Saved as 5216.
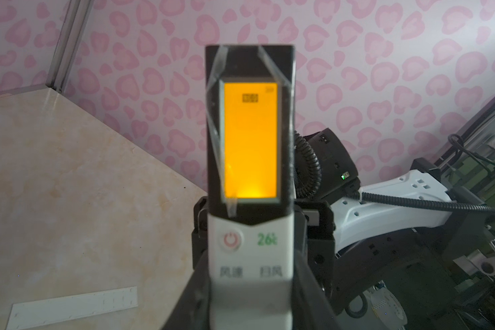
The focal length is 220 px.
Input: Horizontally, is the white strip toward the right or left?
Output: left
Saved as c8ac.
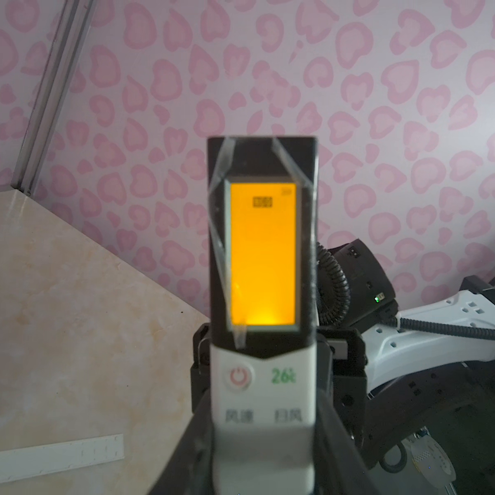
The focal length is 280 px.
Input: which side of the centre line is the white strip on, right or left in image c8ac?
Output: left
